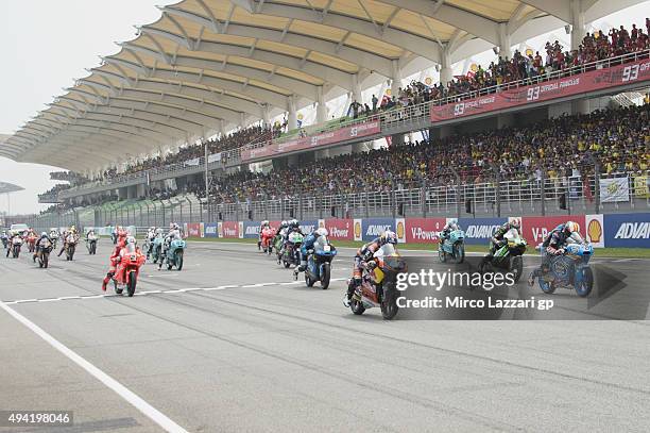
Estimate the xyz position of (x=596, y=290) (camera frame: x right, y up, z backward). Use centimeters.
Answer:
(457, -125, -1302)

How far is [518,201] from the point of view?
25.6 metres

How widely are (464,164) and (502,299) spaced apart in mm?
22625

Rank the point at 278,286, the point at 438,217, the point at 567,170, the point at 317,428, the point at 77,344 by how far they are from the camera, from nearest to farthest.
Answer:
the point at 317,428 → the point at 77,344 → the point at 278,286 → the point at 567,170 → the point at 438,217

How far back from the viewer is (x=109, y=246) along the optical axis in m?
50.2

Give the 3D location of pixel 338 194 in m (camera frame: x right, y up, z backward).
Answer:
(0.66, 1.10, -38.22)

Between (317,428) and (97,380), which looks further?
(97,380)

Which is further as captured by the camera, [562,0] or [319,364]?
[562,0]

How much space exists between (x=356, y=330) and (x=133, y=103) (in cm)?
6483

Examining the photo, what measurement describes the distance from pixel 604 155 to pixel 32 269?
67.7ft

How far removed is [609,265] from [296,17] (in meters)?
27.2

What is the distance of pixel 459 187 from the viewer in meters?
28.0

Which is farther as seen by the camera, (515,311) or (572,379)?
(515,311)

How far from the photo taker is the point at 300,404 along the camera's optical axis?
5980mm

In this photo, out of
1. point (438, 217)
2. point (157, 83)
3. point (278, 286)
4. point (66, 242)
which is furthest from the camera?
point (157, 83)

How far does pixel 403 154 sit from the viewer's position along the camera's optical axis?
40.6 metres

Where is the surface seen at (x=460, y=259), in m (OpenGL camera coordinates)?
(3.54, -1.11, -20.23)

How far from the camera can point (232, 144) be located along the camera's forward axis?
224ft

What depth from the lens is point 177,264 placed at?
2464 centimetres

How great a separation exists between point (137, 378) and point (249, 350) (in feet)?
5.41

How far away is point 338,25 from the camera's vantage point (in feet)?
139

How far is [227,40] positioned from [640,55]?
28.5 m

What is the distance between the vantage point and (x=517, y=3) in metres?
37.6
